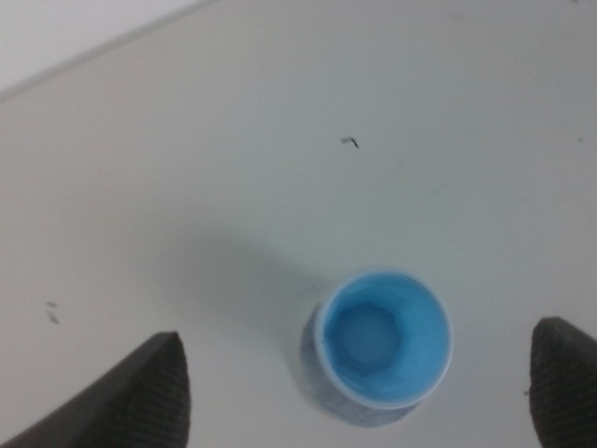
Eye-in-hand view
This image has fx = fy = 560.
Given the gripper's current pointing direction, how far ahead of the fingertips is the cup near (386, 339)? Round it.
approximately 22 cm
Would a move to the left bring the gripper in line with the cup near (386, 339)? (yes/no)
no
